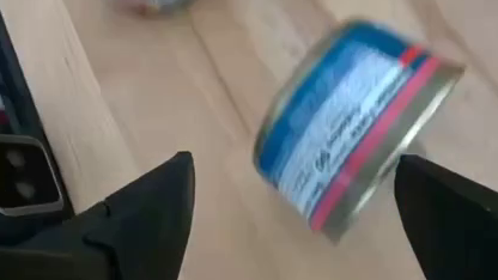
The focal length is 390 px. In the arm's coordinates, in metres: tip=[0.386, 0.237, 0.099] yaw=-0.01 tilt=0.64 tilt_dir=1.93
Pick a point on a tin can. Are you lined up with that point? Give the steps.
Tin can: pixel (369, 86)
Spot straight below the gripper: (301, 170)
Error right in the picture ≈ 0.023 m
Error up in the picture ≈ 0.024 m
Picture right, in the arm's axes = (cos(yaw), sin(yaw)) = (cos(-0.01), sin(-0.01)) = (1.000, -0.010)
Picture up, in the arm's axes = (-sin(yaw), cos(yaw)) = (0.010, 1.000)
Move = error right × picture right + error up × picture up = 0.023 × (1.000, -0.010) + 0.024 × (0.010, 1.000) = (0.023, 0.024) m
New position = tip + move = (0.386, 0.237) + (0.023, 0.024) = (0.409, 0.261) m
Distance to move = √(0.023² + 0.024²) = 0.033 m
Lined up (within 0.02 m)? 0.033 ≥ 0.02, so no
